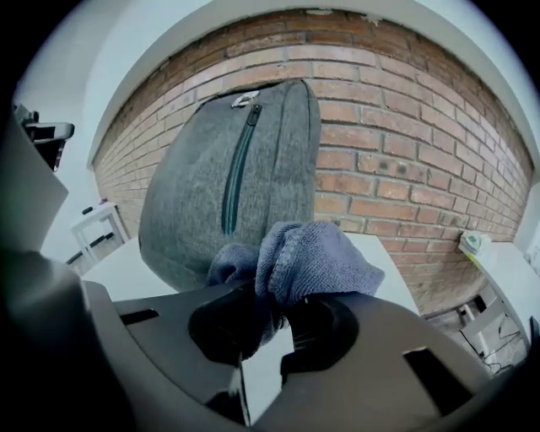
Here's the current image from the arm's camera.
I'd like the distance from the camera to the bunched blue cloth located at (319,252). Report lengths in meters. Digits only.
0.078
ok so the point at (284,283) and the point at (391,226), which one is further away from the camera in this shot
point at (391,226)
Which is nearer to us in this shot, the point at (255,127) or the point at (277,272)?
point at (277,272)
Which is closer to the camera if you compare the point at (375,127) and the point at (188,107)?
point at (375,127)
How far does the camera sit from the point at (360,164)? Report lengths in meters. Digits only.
0.274
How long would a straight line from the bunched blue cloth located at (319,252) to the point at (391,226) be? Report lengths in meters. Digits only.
0.397
